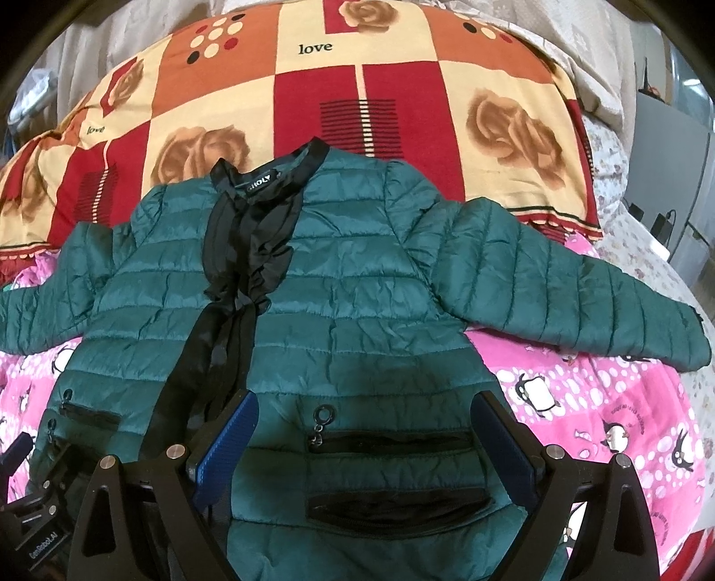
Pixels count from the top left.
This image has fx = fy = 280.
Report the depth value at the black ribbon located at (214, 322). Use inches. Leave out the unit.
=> 9.1
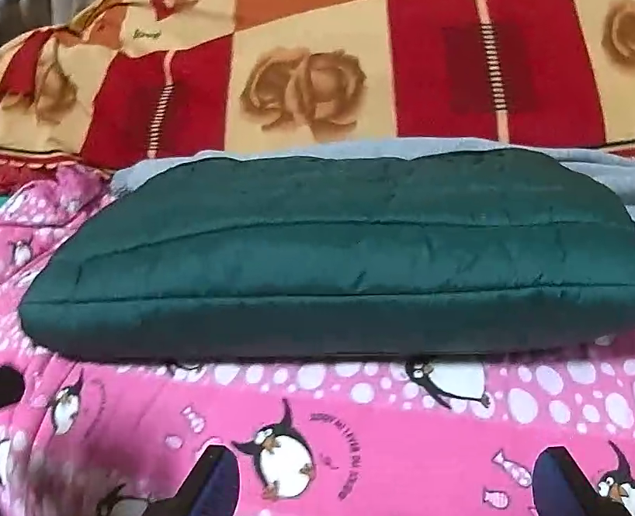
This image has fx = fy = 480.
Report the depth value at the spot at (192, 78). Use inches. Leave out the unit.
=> 30.4
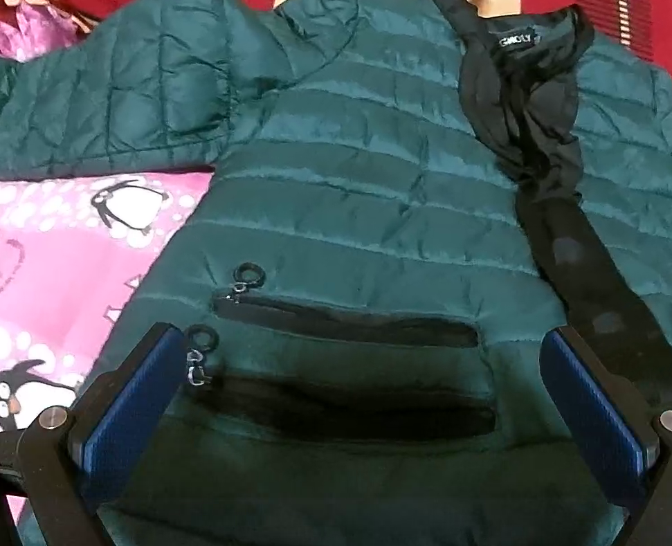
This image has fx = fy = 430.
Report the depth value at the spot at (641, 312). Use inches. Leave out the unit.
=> 7.4
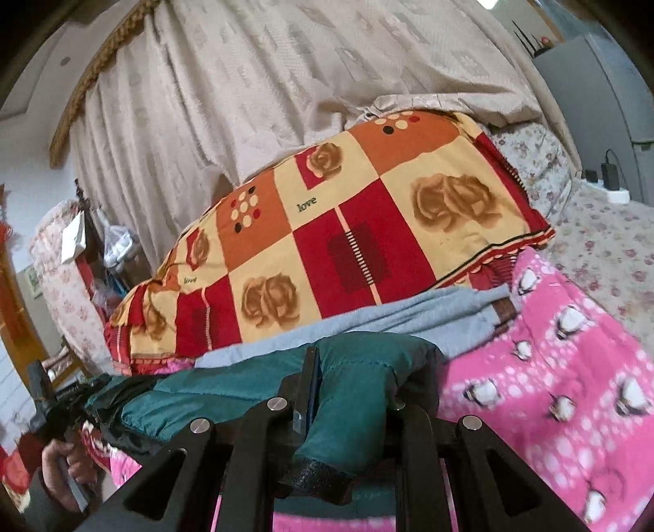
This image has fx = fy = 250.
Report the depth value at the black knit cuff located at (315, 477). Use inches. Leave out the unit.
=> 2.4
